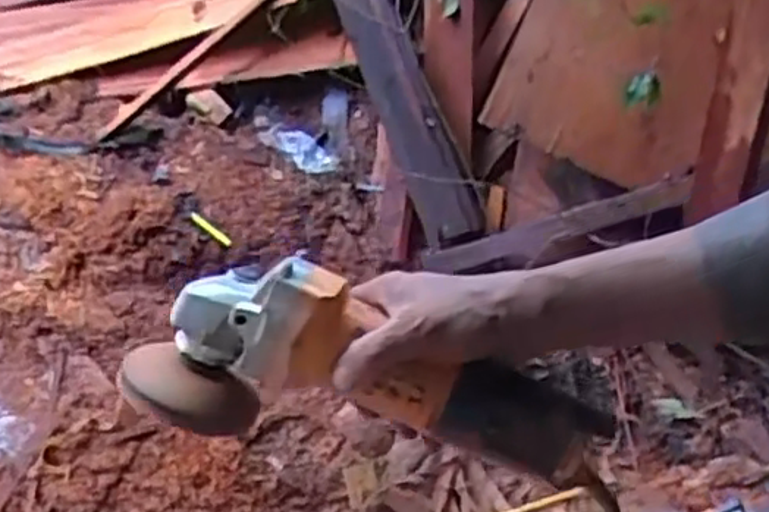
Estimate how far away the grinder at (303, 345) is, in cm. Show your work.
Edge pixels: (122, 357), (612, 419)
Actual span ≈ 29.6 cm
Span in the image = √((612 - 122)² + (419 - 357)²) = 494 px
Focal length ≈ 880 px
Distance from the camera = focal length × actual span / span in the image = 880 × 29.6 / 494 = 52.7 cm
